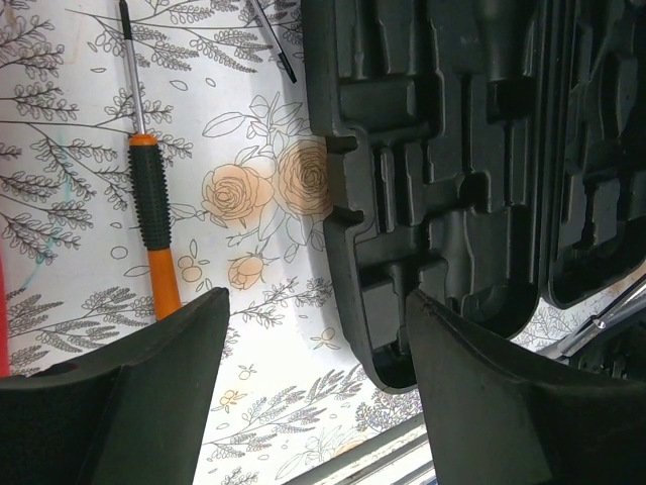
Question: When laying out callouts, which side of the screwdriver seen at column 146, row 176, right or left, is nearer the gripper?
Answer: right

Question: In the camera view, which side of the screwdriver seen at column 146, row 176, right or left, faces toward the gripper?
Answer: right

